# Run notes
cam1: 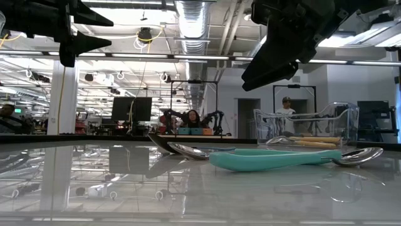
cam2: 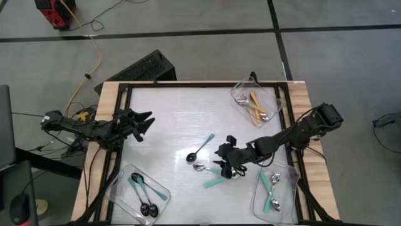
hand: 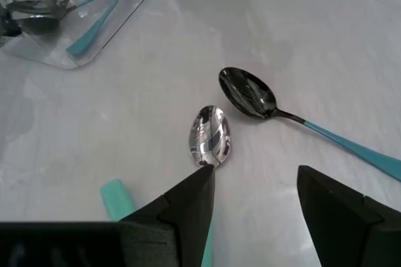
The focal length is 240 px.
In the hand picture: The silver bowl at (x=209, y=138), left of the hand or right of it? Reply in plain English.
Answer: Confirmed: left.
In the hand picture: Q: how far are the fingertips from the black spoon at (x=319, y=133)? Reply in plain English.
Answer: My estimate: 14.1 centimetres.
